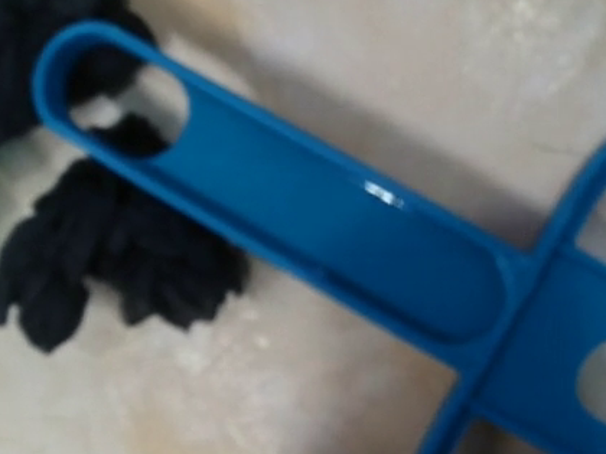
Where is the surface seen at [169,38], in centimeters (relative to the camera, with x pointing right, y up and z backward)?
(-2.2, 3.1, -11.7)

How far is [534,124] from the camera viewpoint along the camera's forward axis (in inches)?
4.11

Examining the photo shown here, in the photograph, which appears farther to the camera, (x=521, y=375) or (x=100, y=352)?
(x=100, y=352)

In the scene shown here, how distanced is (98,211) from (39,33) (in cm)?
2.9

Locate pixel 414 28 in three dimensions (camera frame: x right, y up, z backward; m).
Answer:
(0.017, 0.030, -0.108)

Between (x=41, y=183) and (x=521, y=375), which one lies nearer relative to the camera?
(x=521, y=375)

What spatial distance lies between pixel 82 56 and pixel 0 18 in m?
0.014

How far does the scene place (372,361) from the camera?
0.112m

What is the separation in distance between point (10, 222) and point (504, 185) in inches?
3.31

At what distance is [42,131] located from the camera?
0.124 metres

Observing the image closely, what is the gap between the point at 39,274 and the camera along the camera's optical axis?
0.339 feet

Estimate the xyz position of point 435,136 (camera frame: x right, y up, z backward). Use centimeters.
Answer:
(2.0, 1.4, -10.8)

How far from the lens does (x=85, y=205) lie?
10.5 centimetres

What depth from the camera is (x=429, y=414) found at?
110mm

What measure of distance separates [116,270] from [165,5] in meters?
0.045

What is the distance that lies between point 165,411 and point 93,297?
0.074 ft

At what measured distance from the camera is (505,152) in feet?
0.347

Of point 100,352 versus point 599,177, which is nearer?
point 599,177

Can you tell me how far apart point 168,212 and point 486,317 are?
0.047 meters

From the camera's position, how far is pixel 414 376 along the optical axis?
11.1 cm

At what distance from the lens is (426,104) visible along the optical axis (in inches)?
4.26
